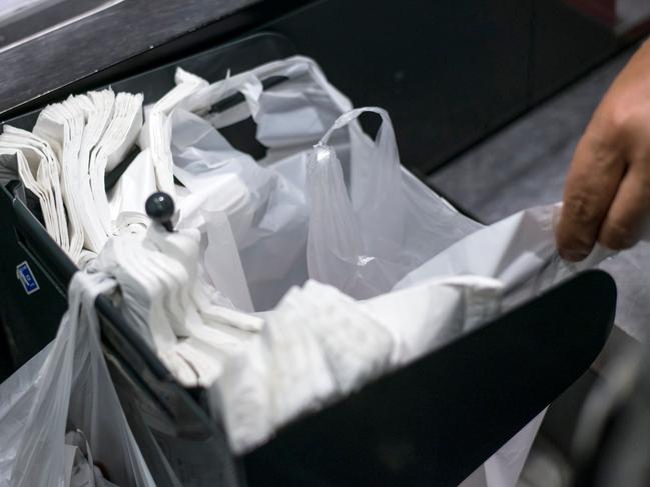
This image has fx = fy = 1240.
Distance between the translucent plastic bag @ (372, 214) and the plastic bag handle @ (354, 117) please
9.7 cm
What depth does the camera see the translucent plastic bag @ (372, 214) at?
100.8 cm
